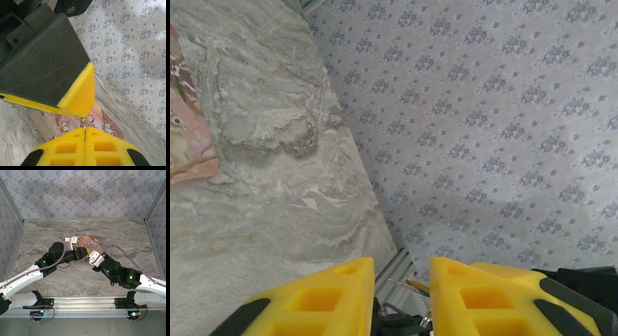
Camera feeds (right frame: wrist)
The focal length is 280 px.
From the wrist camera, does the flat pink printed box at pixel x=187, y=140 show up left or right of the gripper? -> Left.
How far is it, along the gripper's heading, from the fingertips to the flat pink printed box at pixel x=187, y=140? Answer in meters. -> 0.172 meters.
